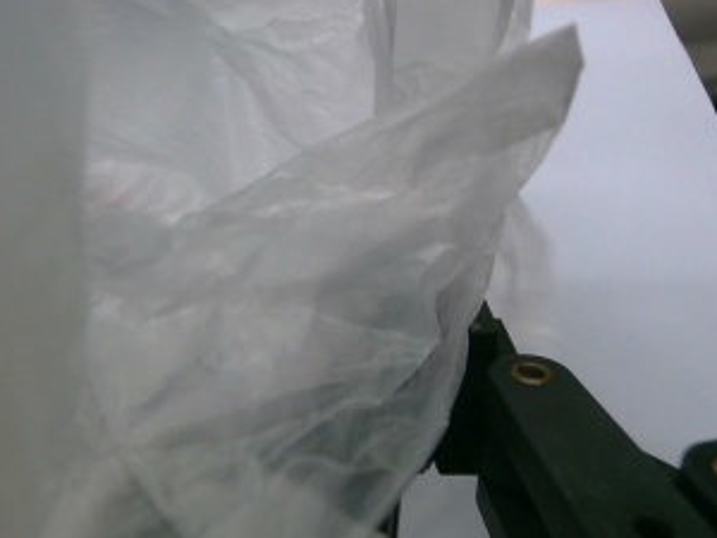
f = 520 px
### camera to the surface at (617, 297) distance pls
16.2 cm.

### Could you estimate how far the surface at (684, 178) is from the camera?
18.7 cm.

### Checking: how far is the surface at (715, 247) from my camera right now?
16.6 cm.

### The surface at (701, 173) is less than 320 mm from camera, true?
Yes.

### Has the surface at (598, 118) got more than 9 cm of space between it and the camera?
Yes.

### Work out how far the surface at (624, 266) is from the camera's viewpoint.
16.9 cm.

